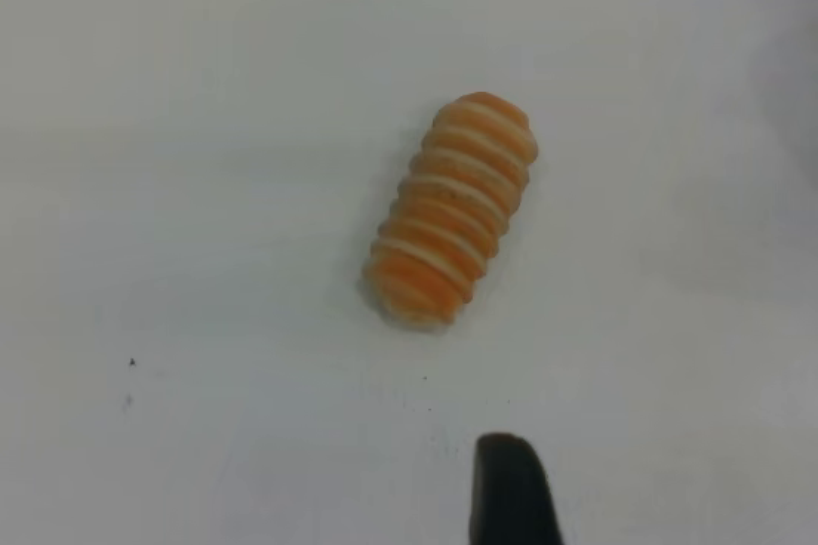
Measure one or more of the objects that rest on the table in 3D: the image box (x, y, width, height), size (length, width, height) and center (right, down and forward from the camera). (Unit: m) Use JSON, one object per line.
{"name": "orange striped bread roll", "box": [363, 93, 175, 233], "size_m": [0.144, 0.061, 0.040], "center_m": [0.025, -0.035, 0.505]}

